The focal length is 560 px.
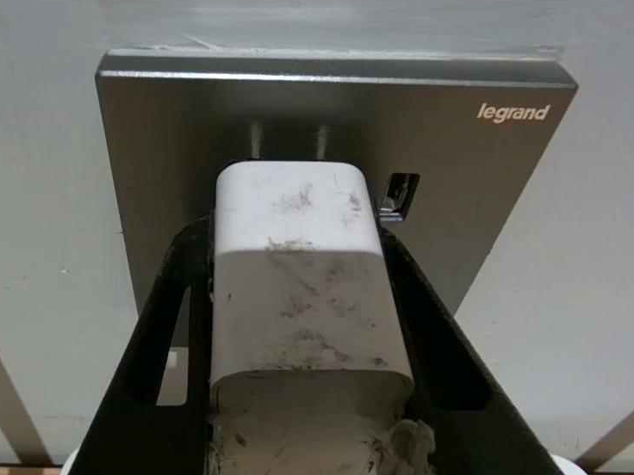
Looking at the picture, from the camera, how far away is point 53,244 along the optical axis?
14.4 centimetres

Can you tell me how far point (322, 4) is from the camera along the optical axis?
0.10m

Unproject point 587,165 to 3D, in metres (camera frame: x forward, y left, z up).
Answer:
(0.140, -0.062, 0.016)

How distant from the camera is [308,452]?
0.10 metres

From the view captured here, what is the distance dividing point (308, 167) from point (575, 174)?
0.223 ft

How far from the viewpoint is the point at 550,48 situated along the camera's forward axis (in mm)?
117

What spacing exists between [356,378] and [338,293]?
0.01 m

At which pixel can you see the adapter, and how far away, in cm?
[302, 280], 9.6 cm

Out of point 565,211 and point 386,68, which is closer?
point 386,68

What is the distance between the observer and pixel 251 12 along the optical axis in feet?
0.34

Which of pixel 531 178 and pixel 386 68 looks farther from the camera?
pixel 531 178

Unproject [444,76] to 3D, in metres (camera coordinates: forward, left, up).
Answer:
(0.110, -0.023, 0.030)

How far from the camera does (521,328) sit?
0.619 ft

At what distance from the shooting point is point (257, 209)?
10.7 cm

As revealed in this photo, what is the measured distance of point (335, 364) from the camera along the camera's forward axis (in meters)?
0.09

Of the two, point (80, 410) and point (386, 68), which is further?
point (80, 410)

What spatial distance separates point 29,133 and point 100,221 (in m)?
0.03

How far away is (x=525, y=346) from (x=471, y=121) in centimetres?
10.8

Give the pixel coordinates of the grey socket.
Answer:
[486, 177]
